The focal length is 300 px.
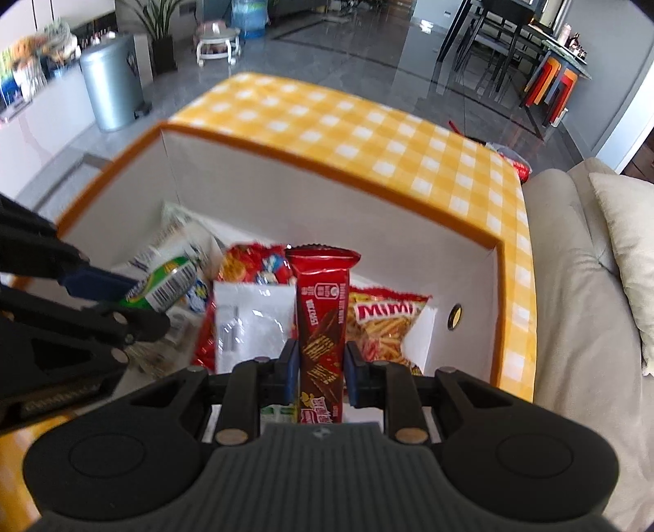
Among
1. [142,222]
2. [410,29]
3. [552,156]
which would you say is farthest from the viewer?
[410,29]

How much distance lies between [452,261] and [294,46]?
2.158 m

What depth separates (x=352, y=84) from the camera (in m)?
1.406

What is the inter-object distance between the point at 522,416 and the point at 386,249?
193 mm

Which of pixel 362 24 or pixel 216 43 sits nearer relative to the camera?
pixel 216 43

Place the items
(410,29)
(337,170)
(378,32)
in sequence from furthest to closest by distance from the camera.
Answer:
(410,29)
(378,32)
(337,170)

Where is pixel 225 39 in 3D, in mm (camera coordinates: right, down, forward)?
(-556, -1343, 1295)

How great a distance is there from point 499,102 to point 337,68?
1282mm

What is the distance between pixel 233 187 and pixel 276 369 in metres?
0.190

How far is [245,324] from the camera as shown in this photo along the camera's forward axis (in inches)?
8.55

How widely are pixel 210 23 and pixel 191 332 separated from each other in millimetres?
1969

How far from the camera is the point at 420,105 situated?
55.48 inches

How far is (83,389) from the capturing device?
69 mm

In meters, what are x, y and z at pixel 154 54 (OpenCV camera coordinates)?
(-0.924, -1.214, 1.153)

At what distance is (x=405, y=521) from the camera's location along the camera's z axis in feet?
0.113

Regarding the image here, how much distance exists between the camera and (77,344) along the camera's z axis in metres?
0.073

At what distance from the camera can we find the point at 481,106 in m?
1.619

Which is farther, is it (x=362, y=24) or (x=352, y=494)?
(x=362, y=24)

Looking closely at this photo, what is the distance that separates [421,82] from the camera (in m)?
1.617

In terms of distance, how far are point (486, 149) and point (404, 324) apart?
440 mm

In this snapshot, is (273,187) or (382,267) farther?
(382,267)

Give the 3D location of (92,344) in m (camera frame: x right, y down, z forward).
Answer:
(-0.077, 0.023, 0.080)

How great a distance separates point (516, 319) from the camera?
29.4 cm
